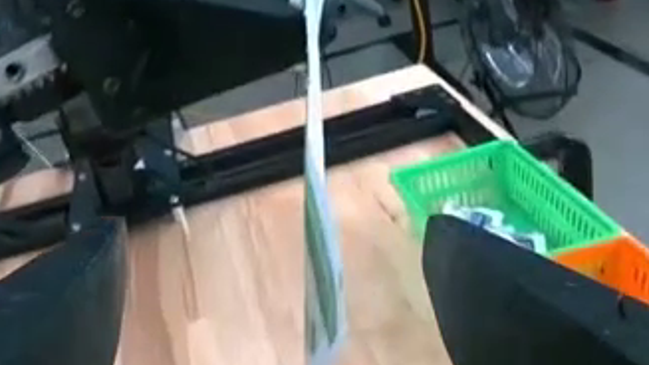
Input: Check if the spot at pixel (425,358) is closer to camera than the spot at pixel (199,16).
(A) Yes (B) No
Output: B
Input: Report the point-to-point distance between the spot at pixel (427,342) and the spot at pixel (425,358).
Output: 1.5 centimeters.
Input: Taking depth into account, what's the distance between the spot at pixel (199,16) and the spot at pixel (114,72)?
(A) 3.7 centimeters (B) 6.7 centimeters
Output: A
